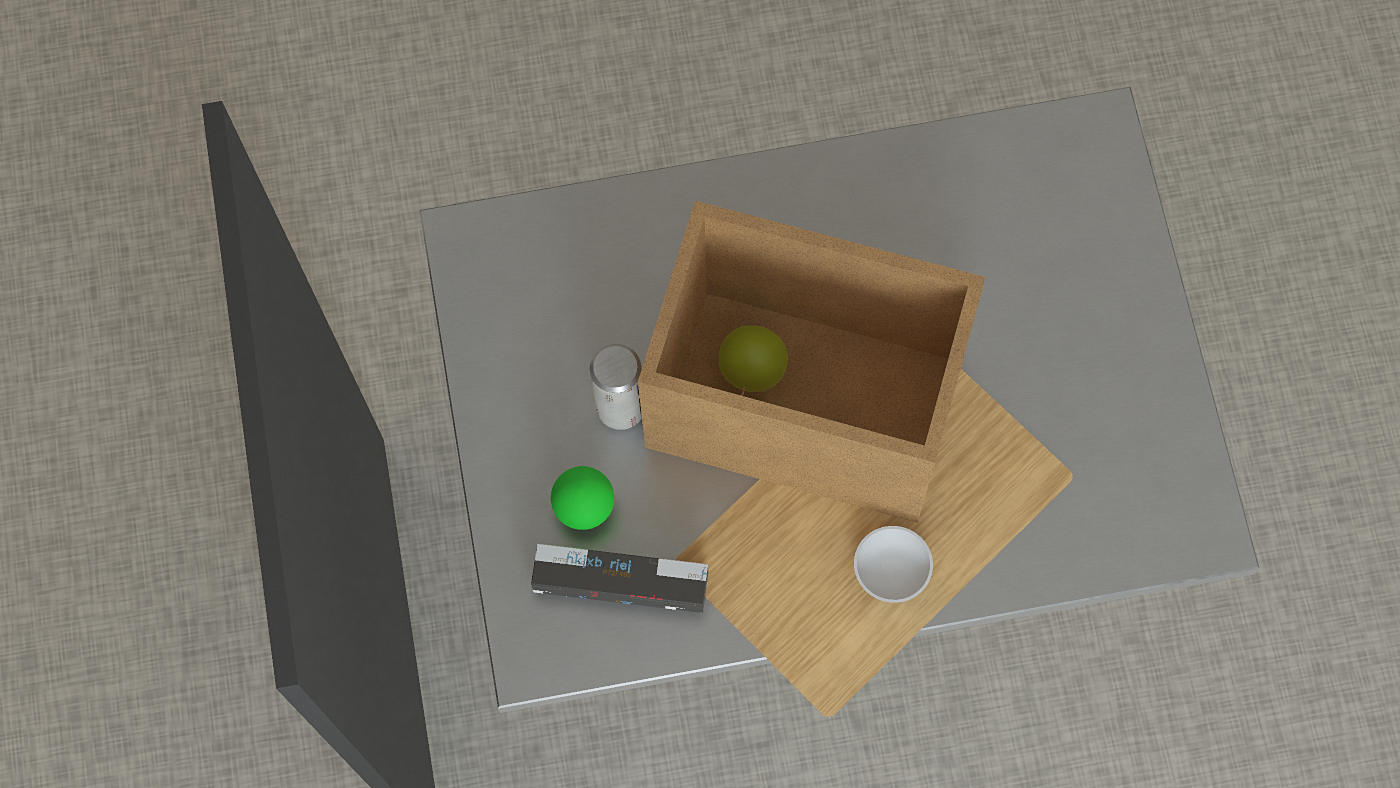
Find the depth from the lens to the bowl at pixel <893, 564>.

roughly 2.43 metres

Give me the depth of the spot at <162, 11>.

roughly 3.54 metres

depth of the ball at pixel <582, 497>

roughly 2.39 metres

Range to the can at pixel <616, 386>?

roughly 2.36 metres

